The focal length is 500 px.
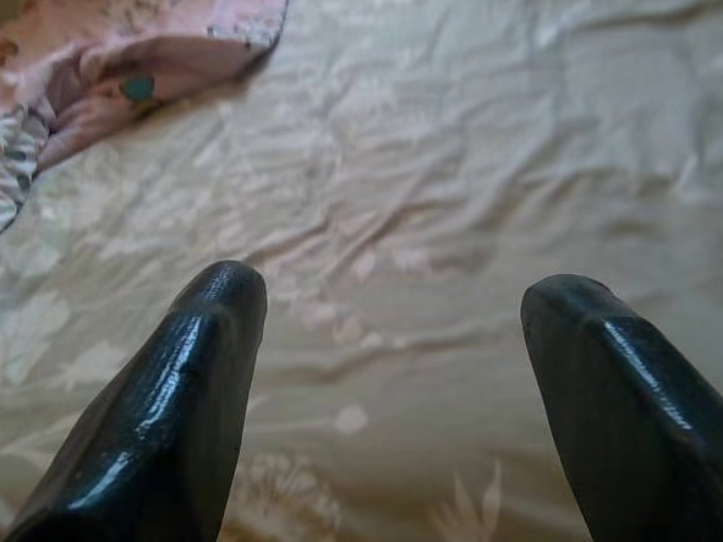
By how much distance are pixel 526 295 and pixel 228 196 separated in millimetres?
470

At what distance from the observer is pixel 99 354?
409mm

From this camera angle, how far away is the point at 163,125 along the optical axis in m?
0.665

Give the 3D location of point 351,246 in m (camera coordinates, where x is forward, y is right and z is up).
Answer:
(0.444, -0.010, 0.022)

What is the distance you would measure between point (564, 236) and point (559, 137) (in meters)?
0.146

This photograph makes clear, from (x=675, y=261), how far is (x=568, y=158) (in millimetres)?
149

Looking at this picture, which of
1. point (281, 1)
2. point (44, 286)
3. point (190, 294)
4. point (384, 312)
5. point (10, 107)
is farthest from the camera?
point (281, 1)

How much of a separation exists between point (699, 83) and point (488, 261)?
0.343m

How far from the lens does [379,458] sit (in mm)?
316

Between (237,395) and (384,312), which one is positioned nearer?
(237,395)

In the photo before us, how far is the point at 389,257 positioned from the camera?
426 mm

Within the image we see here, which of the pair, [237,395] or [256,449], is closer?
[237,395]

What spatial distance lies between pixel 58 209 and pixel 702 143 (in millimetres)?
680

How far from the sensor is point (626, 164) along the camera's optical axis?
451mm

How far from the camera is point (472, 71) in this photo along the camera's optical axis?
623 mm

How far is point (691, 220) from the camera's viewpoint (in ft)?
1.290

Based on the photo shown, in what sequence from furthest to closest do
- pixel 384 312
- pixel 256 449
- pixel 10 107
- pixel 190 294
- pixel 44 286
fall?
pixel 10 107, pixel 44 286, pixel 384 312, pixel 256 449, pixel 190 294

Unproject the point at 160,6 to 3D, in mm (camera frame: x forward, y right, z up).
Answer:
(952, -395, 520)

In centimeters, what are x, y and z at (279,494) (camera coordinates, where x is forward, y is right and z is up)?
(31.6, -5.3, -14.4)

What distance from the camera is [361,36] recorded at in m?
0.756

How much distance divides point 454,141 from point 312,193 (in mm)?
163

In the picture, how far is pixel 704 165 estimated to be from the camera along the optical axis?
1.411 ft

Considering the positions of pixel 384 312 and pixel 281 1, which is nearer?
pixel 384 312
